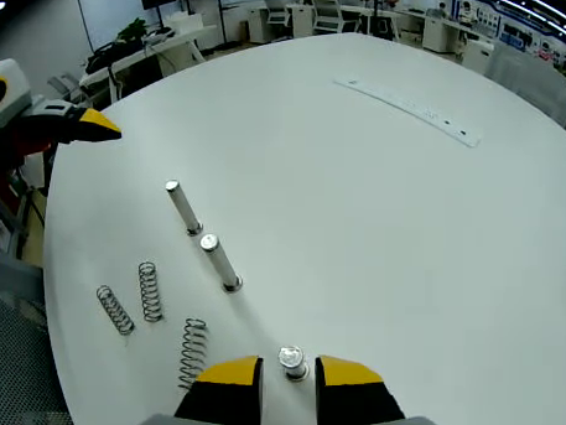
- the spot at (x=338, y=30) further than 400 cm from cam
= No
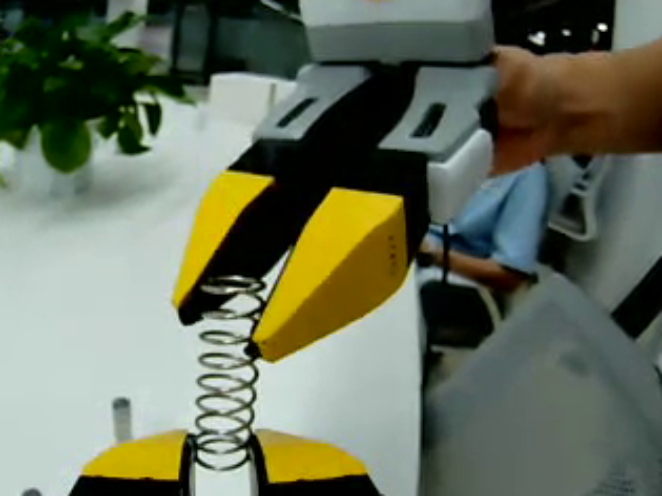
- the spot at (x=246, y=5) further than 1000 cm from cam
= No
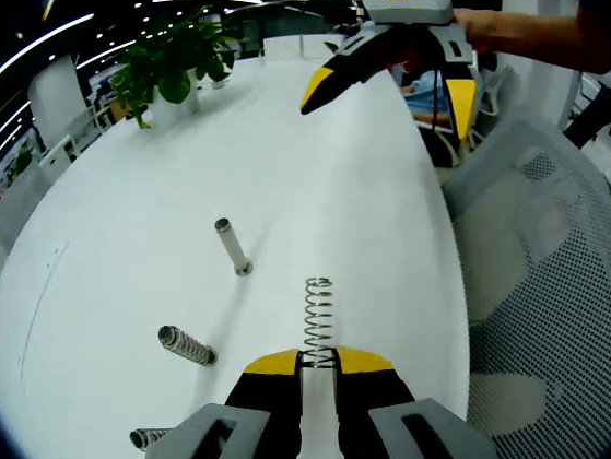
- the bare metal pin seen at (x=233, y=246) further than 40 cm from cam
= No
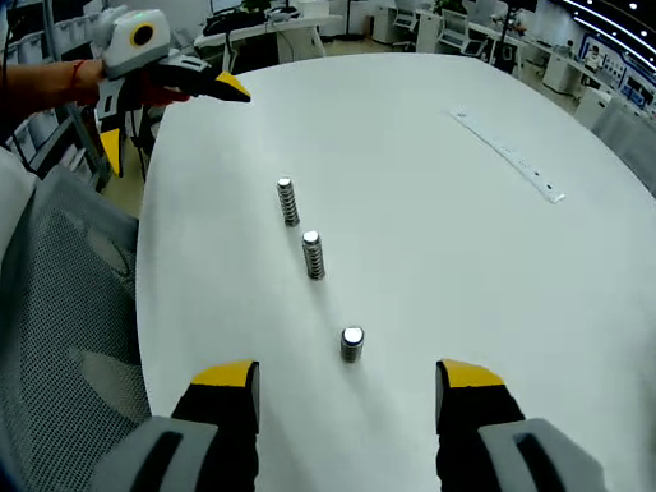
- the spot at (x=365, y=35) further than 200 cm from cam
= Yes
